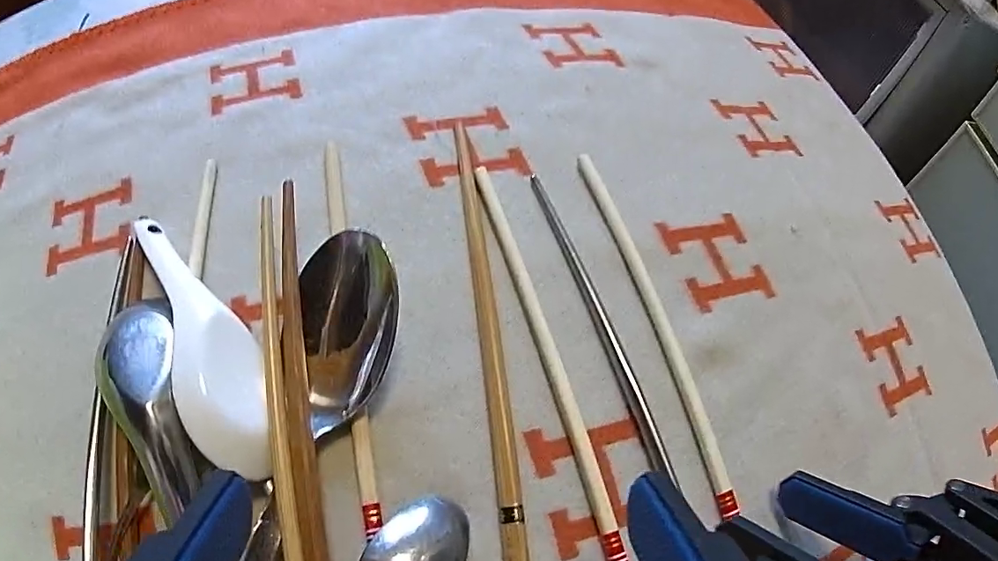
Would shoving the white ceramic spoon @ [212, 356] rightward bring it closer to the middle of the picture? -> Yes.
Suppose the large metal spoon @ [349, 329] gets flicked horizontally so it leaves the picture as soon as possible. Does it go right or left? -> Left.
